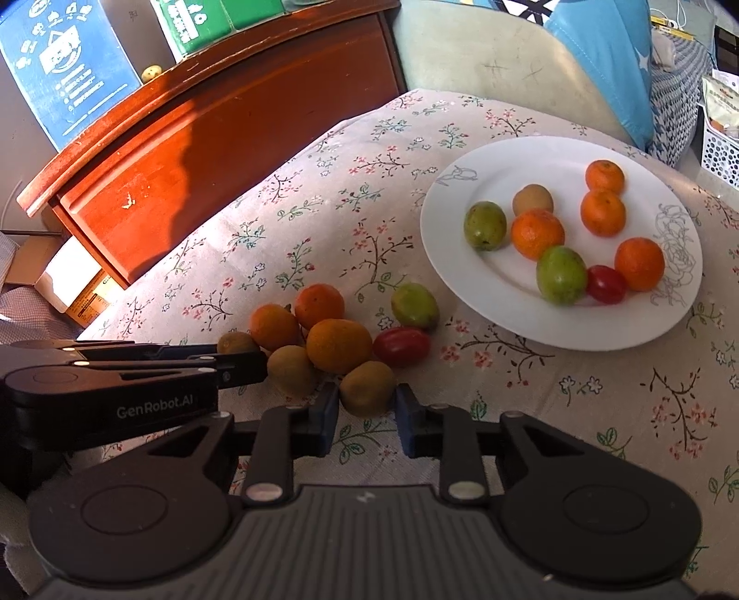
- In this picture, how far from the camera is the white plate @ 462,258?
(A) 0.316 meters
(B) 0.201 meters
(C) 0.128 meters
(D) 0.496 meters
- B
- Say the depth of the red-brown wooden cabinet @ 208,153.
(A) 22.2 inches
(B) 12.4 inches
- B
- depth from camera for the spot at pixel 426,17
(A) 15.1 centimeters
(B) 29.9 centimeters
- B
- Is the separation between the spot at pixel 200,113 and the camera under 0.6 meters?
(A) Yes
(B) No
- A
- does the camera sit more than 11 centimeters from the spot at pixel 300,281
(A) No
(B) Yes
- B
